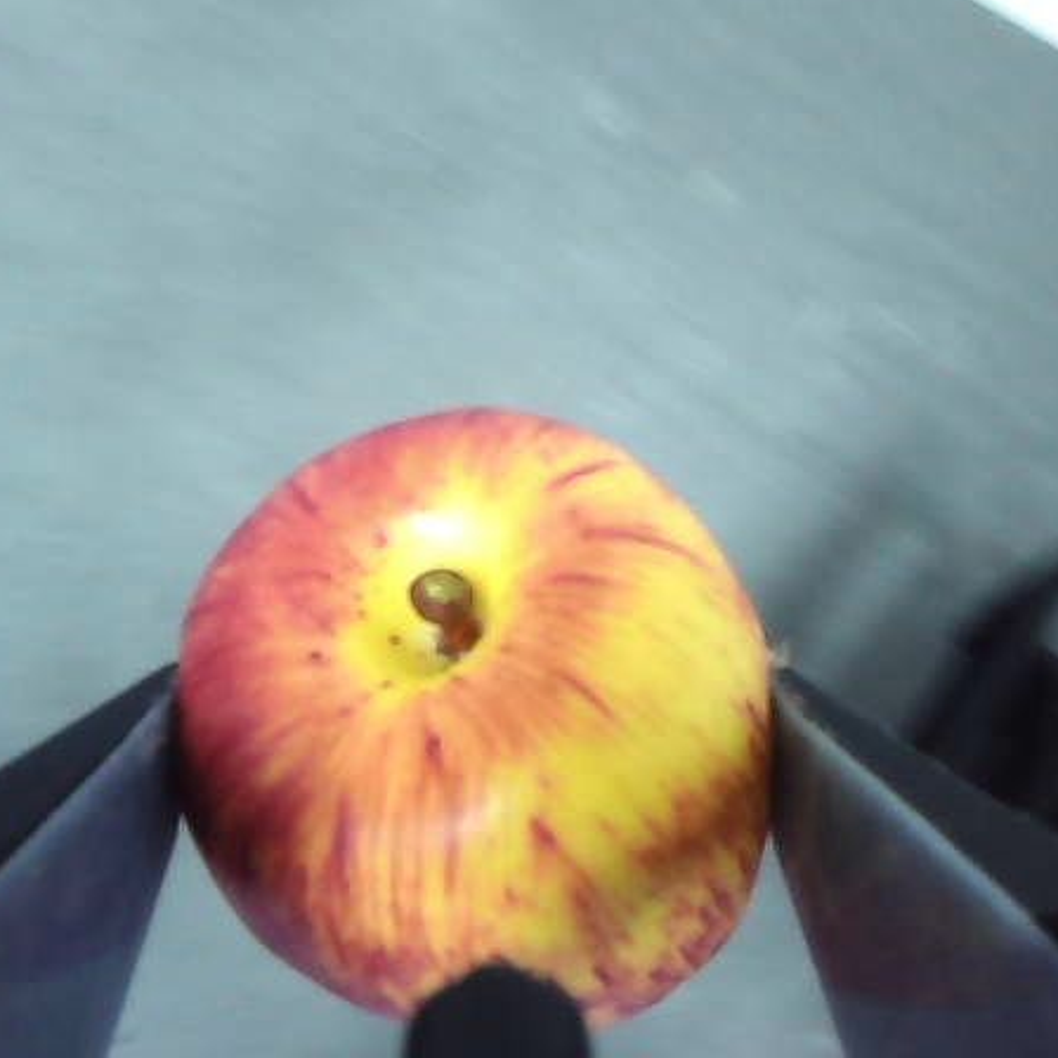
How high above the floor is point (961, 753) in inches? 1.5in
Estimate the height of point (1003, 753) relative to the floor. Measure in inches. 1.2in
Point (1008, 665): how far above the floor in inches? 1.3in
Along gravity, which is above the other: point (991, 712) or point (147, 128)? point (991, 712)
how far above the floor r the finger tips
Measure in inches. 10.2in
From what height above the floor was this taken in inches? 15.4in
